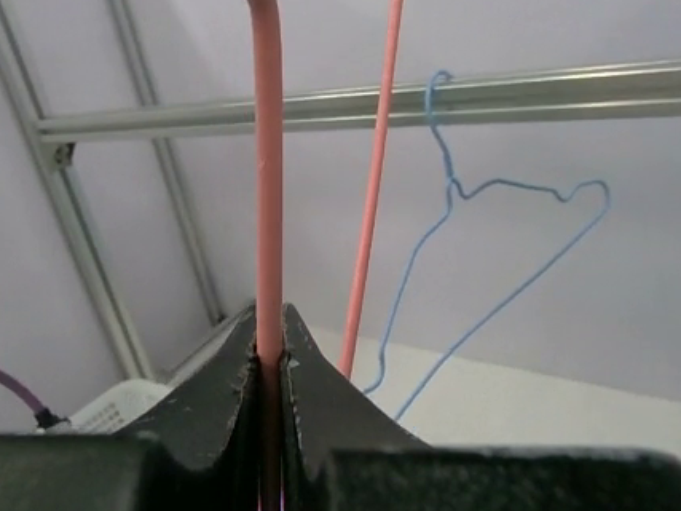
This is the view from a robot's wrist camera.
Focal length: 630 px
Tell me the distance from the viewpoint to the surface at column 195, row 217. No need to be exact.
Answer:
47 in
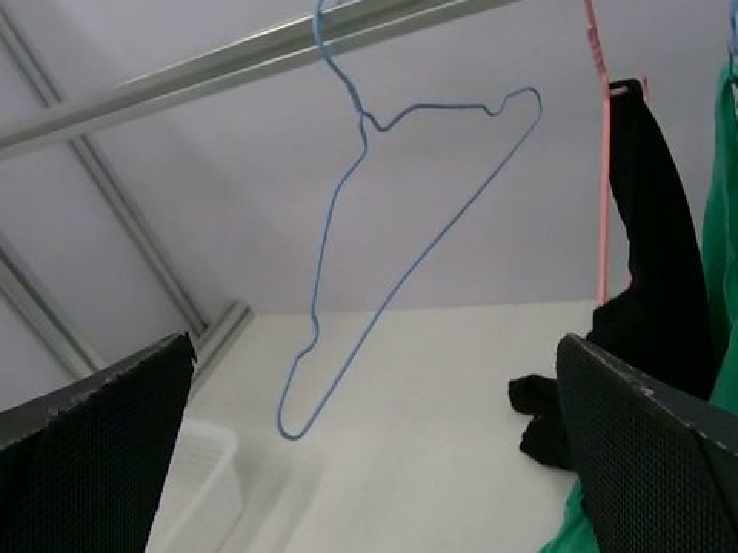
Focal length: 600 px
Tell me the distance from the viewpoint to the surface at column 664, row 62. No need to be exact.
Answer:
24 in
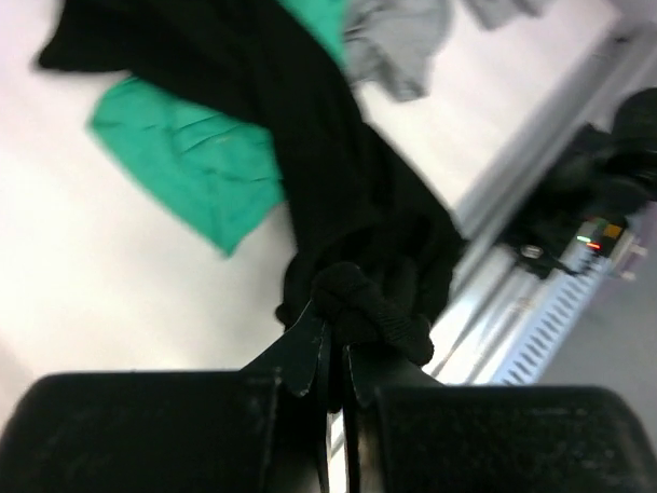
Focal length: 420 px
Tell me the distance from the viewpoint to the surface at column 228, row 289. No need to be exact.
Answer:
14 in
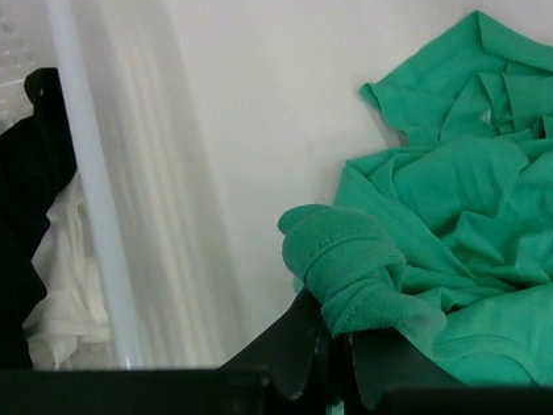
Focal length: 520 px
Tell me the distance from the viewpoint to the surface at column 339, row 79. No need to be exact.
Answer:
16 in
